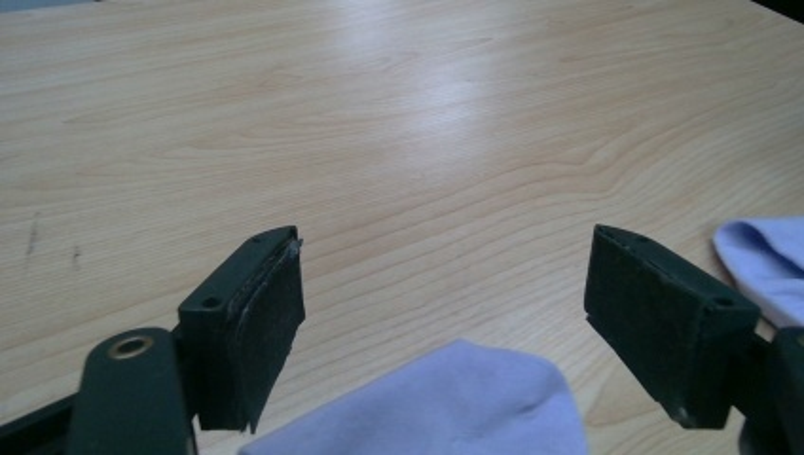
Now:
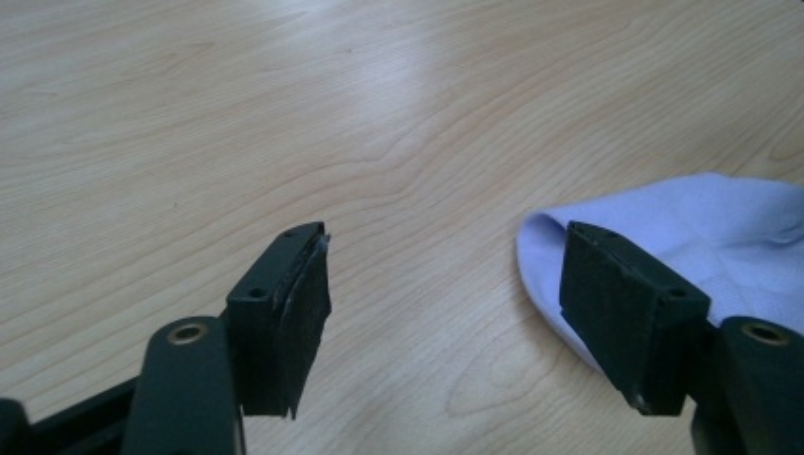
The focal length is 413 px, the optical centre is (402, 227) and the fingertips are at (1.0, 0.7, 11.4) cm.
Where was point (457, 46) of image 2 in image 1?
[626, 84]
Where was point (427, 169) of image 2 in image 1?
[623, 177]
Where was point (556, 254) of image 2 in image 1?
[749, 256]
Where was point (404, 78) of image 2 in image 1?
[586, 103]
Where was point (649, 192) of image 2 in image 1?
out of view
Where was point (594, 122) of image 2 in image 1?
[760, 159]
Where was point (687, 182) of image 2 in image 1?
out of view
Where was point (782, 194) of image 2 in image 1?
out of view
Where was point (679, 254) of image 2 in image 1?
out of view
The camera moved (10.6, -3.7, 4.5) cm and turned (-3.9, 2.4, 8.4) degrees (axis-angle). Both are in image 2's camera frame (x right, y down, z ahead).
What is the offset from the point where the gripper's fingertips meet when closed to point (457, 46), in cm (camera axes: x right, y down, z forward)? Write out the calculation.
In image 1: (626, 84)
Lens distortion: small
Without the rotation = (626, 84) rotated by (3.9, -2.4, -8.4) degrees = (585, 25)
Parallax in x = 585 − 457 = 128 px
Pixels from centre = 585 − 402 = 183 px
Depth = (focal length × move right − pixels from centre × move ahead) ÷ parallax = (413 × 10.6 − 183 × 4.5) ÷ 128 = (4377.8 − 823.5) ÷ 128 = 3554.3 ÷ 128 = 27.8 cm
Right of the camera ≈ 3.8 cm
Down from the camera ≈ -12.3 cm
Offset = (right, down, depth) − fingertips = (3.8, -12.3, 27.8) − (1.0, 0.7, 11.4) = (2.8, -13.0, 16.4) cm
If I closed now, would that point be between the fingertips? no
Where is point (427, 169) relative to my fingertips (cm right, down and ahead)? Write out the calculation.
In image 1: (623, 177)
Lens distortion: small
Without the rotation = (623, 177) rotated by (3.9, -2.4, -8.4) degrees = (592, 119)
Parallax in x = 592 − 427 = 165 px
Pixels from centre = 592 − 402 = 190 px
Depth = (focal length × move right − pixels from centre × move ahead) ÷ parallax = (413 × 10.6 − 190 × 4.5) ÷ 165 = (4377.8 − 855) ÷ 165 = 3522.8 ÷ 165 = 21.4 cm
Right of the camera = (x − centre x) × depth ÷ focal length = (427 − 402) × 21.4 ÷ 413 = 1.3 cm
Down from the camera = (y − centre y) × depth ÷ focal length = (169 − 227) × 21.4 ÷ 413 = -3.0 cm
Offset = (right, down, depth) − fingertips = (1.3, -3.0, 21.4) − (1.0, 0.7, 11.4) = (0.3, -3.7, 10.0) cm
If I closed now, would that point be between the fingertips? no
